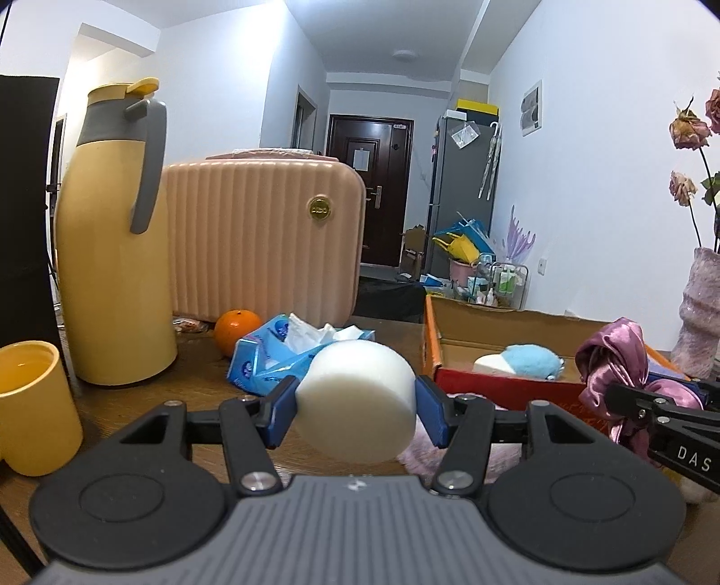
measured depth of the pink ribbed case (mm): 404
the spot at <519, 187> distance to camera (mm): 2104
yellow thermos jug pixel: <113, 252>
the spot at <521, 264> to the spot at <255, 48> straight line (mm): 2686
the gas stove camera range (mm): not in the image
